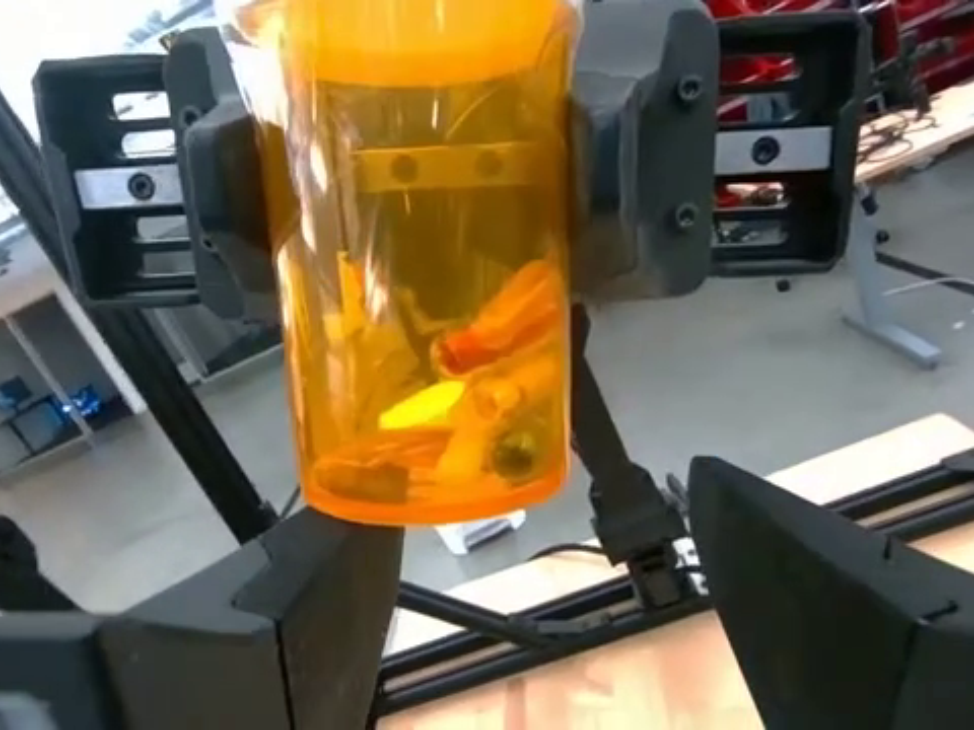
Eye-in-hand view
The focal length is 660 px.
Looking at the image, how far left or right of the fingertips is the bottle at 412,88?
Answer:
Left: 0.7 in
